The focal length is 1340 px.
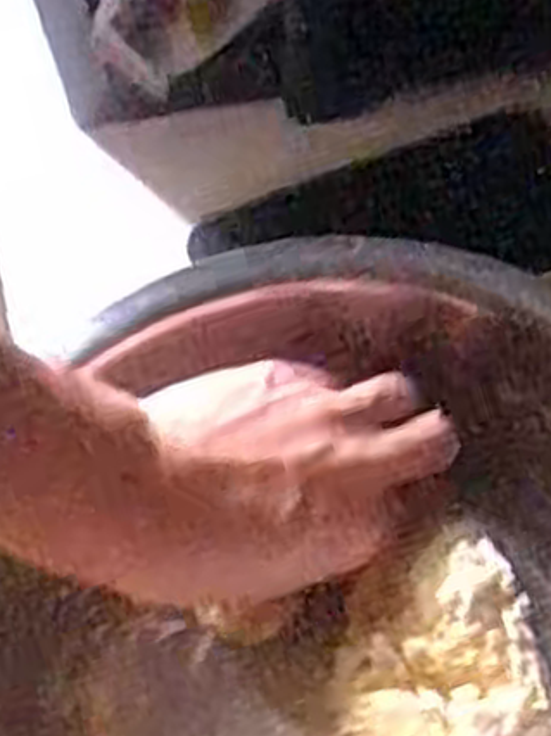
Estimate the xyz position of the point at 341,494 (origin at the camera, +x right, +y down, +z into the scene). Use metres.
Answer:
(0.020, 0.038, 0.398)

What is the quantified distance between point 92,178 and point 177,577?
663 millimetres

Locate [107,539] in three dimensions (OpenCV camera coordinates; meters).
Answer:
(-0.046, 0.048, 0.372)

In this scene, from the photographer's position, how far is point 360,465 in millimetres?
402

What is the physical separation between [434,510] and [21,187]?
0.63 meters

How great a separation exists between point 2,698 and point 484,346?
0.20m

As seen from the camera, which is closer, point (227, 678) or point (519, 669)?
point (519, 669)

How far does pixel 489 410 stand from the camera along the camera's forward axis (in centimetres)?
44.7

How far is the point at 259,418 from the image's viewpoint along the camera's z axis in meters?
0.40

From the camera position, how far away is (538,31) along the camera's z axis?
0.55 m

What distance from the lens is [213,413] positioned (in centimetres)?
39.6

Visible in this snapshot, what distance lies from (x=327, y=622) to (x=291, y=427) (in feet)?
0.31

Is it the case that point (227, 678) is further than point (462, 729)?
Yes

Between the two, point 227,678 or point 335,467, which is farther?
point 227,678

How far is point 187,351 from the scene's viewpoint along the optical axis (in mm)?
432

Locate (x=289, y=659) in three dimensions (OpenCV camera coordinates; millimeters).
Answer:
(5, 101, 457)

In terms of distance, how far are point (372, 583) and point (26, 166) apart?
631 mm

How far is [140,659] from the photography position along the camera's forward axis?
1.496 ft

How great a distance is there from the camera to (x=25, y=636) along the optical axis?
45.2 cm

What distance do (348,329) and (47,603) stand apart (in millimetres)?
138

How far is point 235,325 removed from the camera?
431 millimetres
